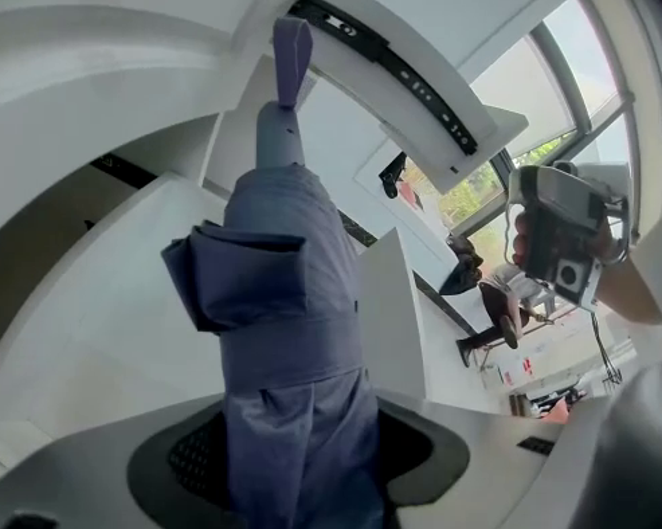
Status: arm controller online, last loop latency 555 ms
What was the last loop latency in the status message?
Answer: The last loop latency was 555 ms.
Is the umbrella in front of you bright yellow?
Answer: No, the umbrella is a muted blue.
Is the surface at x=261, y=180 farther from the camera than the surface at x=462, y=206, or is it the other way around?
Answer: The surface at x=462, y=206
Give me the range from the camera to the folded blue umbrella at x=286, y=287.
Answer: 6.8 centimetres
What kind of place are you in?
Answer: I'm in a bright indoor room with white furniture and large windows.
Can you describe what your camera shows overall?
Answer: A folded blue umbrella with a wrist strap fills the middle of the view, close to the gripper. Around it are white furniture panels, some with dark metal rails. On the right, a hand holds a grey and white device, with a person sitting further back near large windows.
